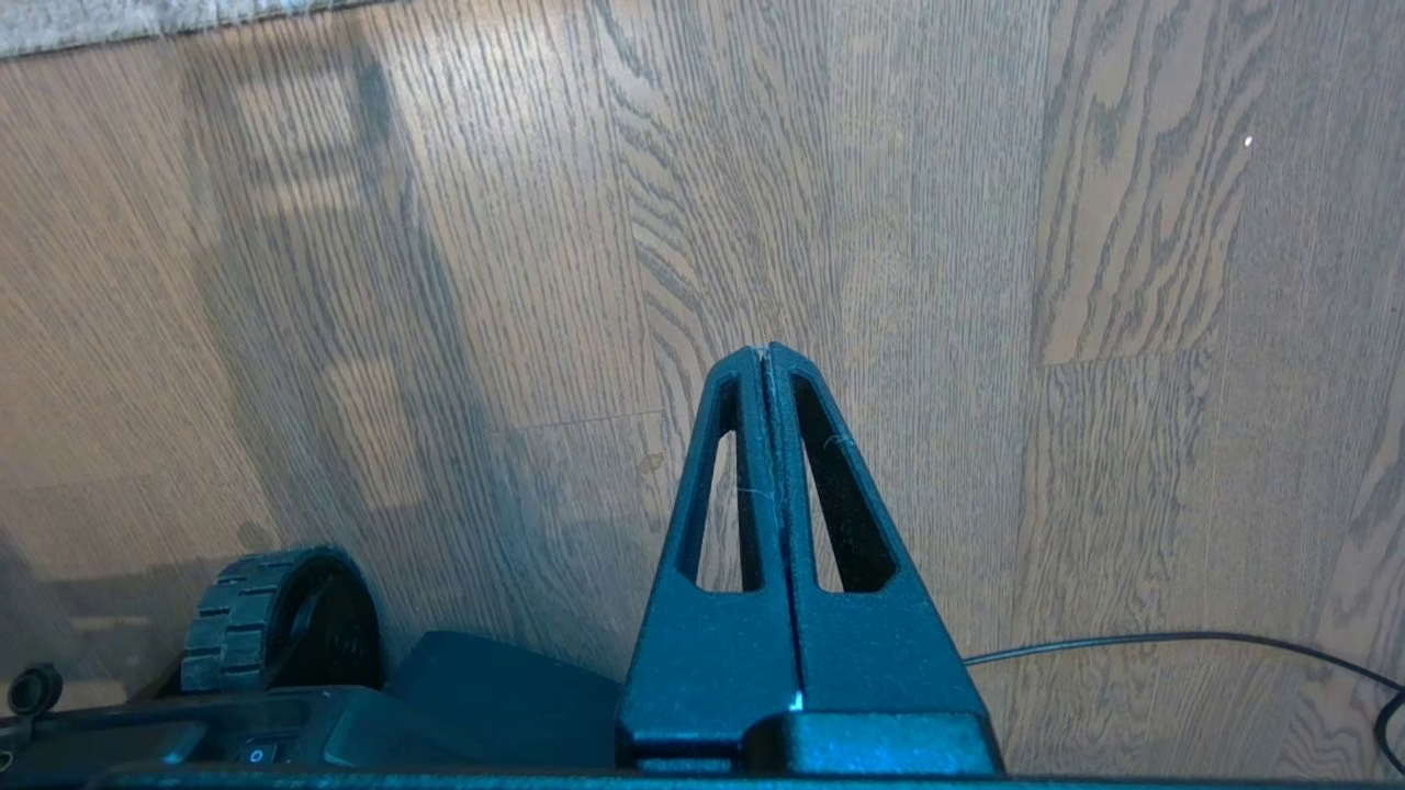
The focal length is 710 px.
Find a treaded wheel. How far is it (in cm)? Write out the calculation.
Position in the image: (285, 601)
Edge pixels: (192, 622), (374, 615)
Apparent span = sqrt((374 - 192)^2 + (622 - 615)^2) = 182 px
True span ≈ 11.9 cm
Depth = focal length * true span / apparent span = 710 * 11.9 / 182 = 46.4 cm
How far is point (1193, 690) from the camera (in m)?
0.595
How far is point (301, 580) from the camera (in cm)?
48.3
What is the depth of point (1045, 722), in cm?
60.6
